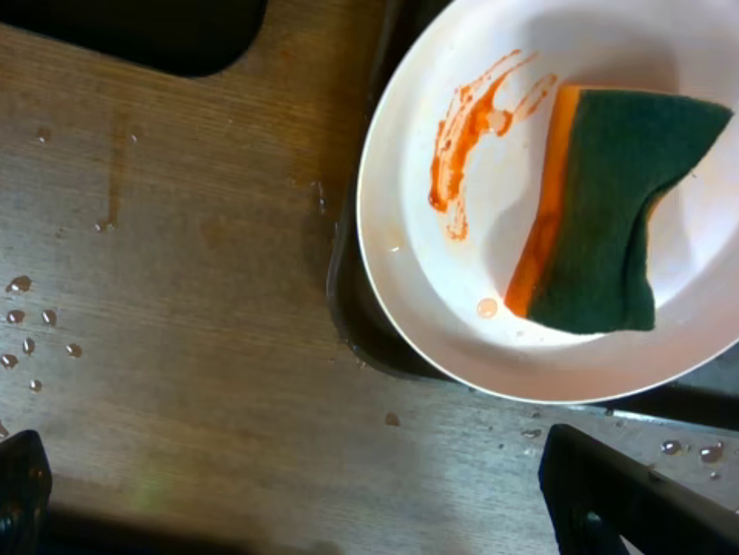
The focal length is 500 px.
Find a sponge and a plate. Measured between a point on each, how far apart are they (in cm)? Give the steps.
Sponge: pixel (630, 139), depth: about 18.5 cm
Plate: pixel (702, 48), depth: about 19.8 cm
Offset across the image: about 5.5 cm
Depth offset = 19.8 - 18.5 = 1.3 cm
Total distance = sqrt(offset across the image^2 + depth offset^2) = sqrt(5.5^2 + 1.3^2) = 5.7 cm
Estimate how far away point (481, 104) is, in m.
0.208
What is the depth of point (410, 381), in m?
0.252
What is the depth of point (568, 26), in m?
0.198
